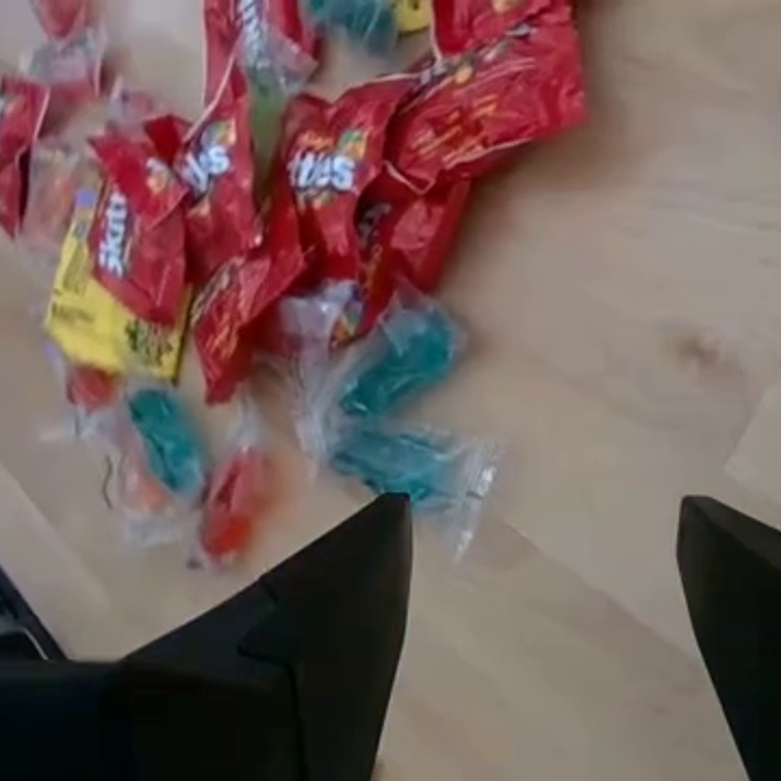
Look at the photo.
Centring the red packet @ x=14, y=111 horizontally in the frame: does it need to travel right or left?
right
State which way the yellow packet @ x=105, y=337 must move sideways for it to be horizontally centred in the photo.
right
Does a 66 cm forward stroke of the gripper carry the fingertips past the red packet @ x=14, y=111?
yes
Assuming the yellow packet @ x=105, y=337 stays put, should the red packet @ x=14, y=111 be carried down or up in the picture to reach it?
down
